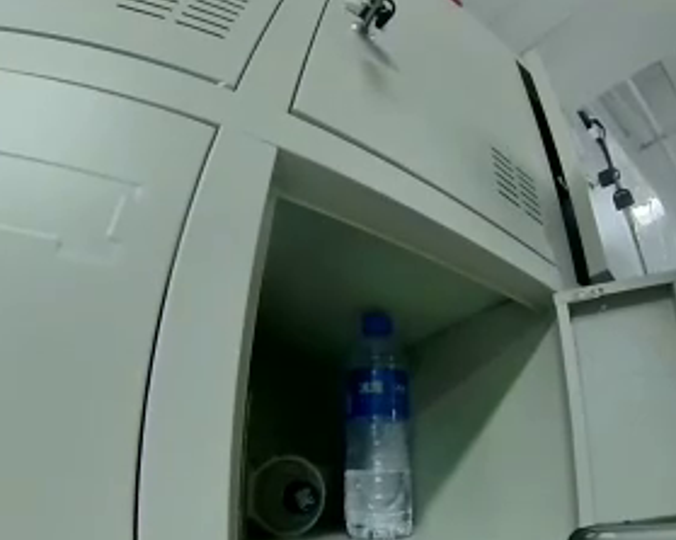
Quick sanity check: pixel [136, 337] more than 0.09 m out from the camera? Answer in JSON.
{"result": true}
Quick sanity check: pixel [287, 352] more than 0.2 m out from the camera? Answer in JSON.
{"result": true}
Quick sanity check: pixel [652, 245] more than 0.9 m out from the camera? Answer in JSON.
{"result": false}
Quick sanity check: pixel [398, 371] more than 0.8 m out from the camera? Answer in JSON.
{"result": false}
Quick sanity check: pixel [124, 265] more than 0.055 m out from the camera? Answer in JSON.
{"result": true}
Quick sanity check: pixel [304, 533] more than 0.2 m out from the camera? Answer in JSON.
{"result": true}
